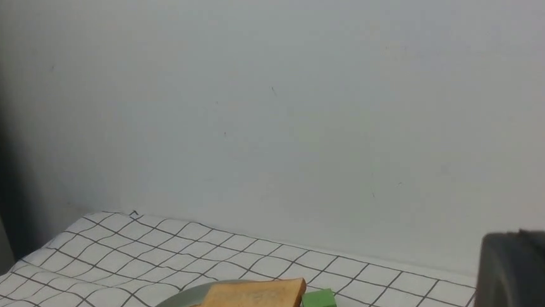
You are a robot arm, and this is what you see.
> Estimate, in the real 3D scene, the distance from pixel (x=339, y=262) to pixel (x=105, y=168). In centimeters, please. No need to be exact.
~49cm.
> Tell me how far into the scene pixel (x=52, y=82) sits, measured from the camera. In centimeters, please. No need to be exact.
~104cm.
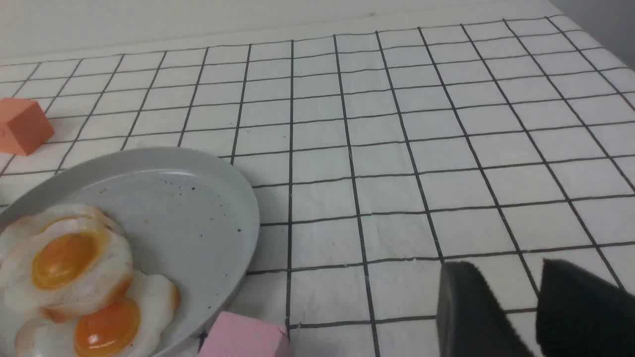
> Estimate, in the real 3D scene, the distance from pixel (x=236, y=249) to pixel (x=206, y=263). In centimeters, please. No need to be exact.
~2cm.
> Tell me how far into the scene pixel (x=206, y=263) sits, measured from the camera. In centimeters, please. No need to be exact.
~29cm.
